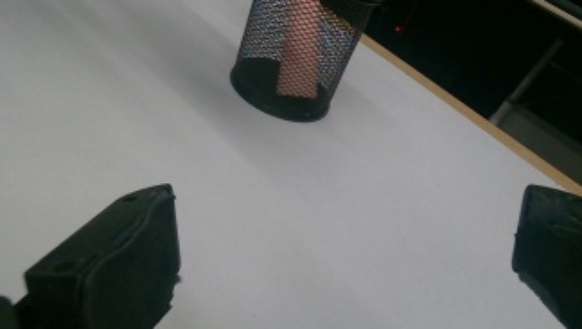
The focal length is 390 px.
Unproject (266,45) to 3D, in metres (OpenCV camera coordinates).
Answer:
(-0.016, -0.080, 0.269)

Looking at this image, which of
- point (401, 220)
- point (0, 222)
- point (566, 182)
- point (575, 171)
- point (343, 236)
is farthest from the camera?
point (575, 171)

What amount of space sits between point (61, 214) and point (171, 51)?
6.95 inches

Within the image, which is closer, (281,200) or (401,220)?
(281,200)

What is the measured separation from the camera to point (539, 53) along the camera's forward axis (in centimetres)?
140.9

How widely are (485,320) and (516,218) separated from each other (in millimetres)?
126

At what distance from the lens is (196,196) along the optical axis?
0.21m

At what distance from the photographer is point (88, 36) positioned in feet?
0.94

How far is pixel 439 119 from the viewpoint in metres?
0.40

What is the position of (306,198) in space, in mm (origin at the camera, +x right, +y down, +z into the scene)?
(9, 21, 234)

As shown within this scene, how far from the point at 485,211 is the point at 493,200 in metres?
0.02

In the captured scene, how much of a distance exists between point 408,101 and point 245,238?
0.27m

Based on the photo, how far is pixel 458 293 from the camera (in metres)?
0.22

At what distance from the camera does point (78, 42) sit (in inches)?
10.83

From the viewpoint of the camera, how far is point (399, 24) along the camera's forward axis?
182.9 centimetres

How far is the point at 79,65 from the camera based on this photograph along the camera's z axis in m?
0.26

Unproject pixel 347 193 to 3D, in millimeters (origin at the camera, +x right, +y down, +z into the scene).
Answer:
(37, 19, 252)

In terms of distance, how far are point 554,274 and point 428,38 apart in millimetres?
1852

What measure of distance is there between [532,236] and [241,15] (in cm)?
39.8

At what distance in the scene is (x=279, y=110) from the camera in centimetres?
28.8

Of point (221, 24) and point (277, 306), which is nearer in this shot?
point (277, 306)

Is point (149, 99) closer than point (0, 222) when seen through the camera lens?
No

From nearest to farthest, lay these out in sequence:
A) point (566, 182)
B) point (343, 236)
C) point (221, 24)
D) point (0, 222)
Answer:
point (0, 222) < point (343, 236) < point (221, 24) < point (566, 182)
